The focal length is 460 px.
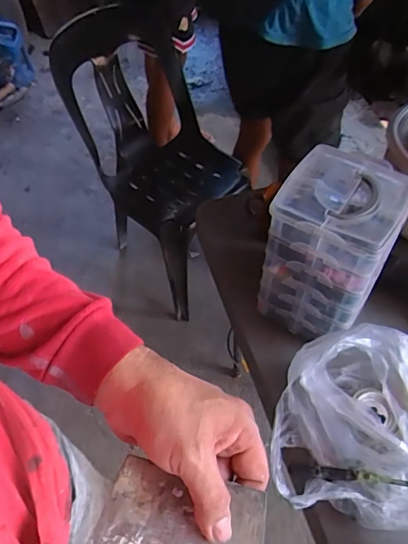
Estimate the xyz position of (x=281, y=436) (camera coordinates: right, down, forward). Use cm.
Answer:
(10.1, 21.5, 58.8)

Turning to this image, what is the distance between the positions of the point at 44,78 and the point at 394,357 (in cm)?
228.6

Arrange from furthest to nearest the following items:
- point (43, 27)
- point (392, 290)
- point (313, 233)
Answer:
point (43, 27), point (392, 290), point (313, 233)

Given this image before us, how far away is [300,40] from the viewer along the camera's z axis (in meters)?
0.982

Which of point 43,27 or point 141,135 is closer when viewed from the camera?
point 141,135

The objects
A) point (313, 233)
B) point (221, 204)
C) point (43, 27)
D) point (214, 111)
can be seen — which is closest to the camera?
point (313, 233)

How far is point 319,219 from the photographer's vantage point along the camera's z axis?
569 mm

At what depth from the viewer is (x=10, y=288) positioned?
0.319 meters

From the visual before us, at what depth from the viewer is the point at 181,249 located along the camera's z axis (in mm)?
1320

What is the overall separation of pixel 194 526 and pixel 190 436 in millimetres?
68

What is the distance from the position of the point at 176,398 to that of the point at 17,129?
222.4 cm

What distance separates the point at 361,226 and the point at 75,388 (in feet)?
1.311

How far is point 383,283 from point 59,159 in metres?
1.673

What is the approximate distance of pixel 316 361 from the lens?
0.564m

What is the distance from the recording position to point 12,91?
2254 millimetres

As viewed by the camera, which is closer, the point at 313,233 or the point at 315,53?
the point at 313,233

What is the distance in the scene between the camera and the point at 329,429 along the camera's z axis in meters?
0.572

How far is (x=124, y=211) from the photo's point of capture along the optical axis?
1344mm

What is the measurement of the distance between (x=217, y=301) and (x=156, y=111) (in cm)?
71.3

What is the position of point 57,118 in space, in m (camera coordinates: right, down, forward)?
(-0.655, -0.686, 2.141)

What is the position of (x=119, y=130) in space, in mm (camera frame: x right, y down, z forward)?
(-253, -422, 1418)

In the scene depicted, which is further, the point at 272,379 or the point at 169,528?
the point at 272,379

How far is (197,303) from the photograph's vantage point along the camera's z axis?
1.695 metres
